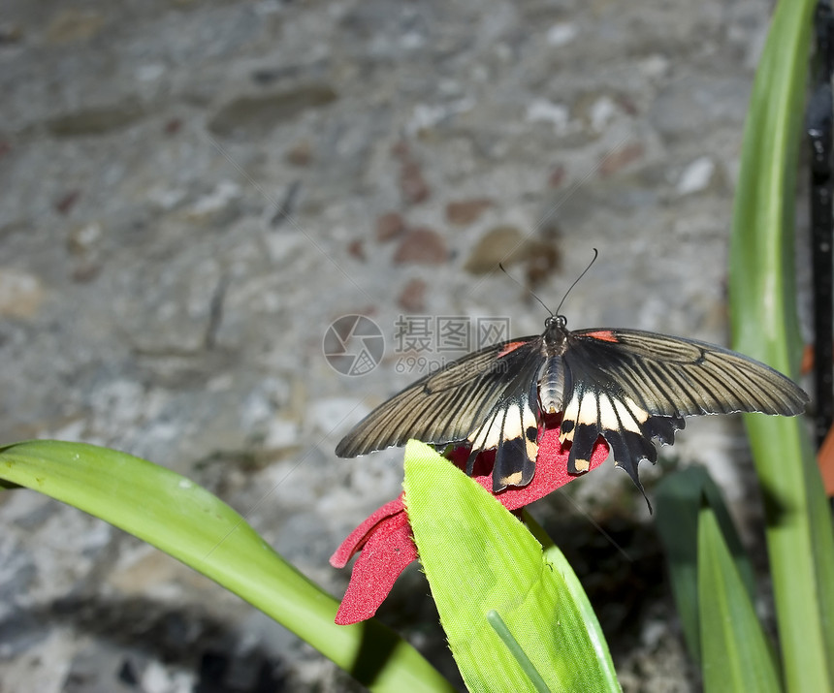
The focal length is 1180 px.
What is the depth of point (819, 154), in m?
0.417
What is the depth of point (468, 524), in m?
0.246
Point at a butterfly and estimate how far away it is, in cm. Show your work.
Position in the image: (580, 393)
Edges: (339, 443), (785, 377)
Size in pixels = √((785 − 339)² + (443 − 377)²) = 451 px
Physical size ≈ 12.3 cm
Distance = focal length × physical size ÷ size in pixels = 1180 × 12.3 ÷ 451 = 32.2 cm
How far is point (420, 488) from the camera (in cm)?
24.6
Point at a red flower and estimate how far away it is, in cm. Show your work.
Position in the image: (400, 541)
Edges: (336, 616), (601, 438)
Size in pixels = √((601 − 336)² + (616 − 438)²) = 319 px
Physical size ≈ 7.6 cm
Distance = focal length × physical size ÷ size in pixels = 1180 × 7.6 ÷ 319 = 28.1 cm
